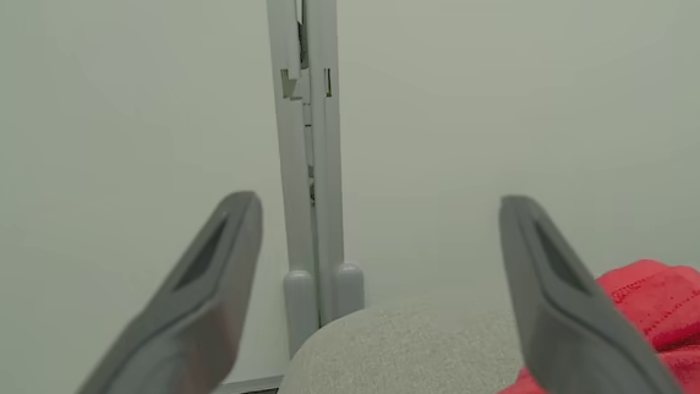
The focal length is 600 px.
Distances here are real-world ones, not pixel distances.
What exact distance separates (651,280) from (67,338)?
2.334 ft

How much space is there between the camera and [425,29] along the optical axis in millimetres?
719

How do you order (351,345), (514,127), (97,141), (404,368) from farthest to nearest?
(514,127) → (97,141) → (351,345) → (404,368)

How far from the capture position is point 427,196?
792 mm

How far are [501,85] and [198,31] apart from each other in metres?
0.378

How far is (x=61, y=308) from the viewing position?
0.757 meters

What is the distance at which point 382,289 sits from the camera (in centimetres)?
82.5

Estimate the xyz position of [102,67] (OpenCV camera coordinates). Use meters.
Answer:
(-0.280, -0.146, 0.672)

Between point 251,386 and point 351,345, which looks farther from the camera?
point 251,386

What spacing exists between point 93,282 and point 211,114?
10.14 inches

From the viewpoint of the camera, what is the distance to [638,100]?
0.800 meters

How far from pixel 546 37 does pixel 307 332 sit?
49.5 cm

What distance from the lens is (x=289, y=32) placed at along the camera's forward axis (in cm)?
69.9

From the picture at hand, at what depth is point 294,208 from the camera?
0.771 meters

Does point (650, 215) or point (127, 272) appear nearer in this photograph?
point (127, 272)

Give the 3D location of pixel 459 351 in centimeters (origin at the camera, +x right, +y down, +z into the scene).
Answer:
(7.5, 10.6, 41.7)

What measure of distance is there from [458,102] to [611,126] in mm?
224

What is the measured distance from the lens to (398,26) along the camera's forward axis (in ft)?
2.338

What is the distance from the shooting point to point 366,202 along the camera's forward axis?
0.780 metres

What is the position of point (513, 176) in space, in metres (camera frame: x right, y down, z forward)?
(0.219, -0.027, 0.803)

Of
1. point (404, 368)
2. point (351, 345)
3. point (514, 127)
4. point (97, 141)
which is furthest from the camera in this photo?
point (514, 127)

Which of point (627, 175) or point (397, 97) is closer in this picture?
point (397, 97)

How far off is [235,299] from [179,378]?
0.061 feet
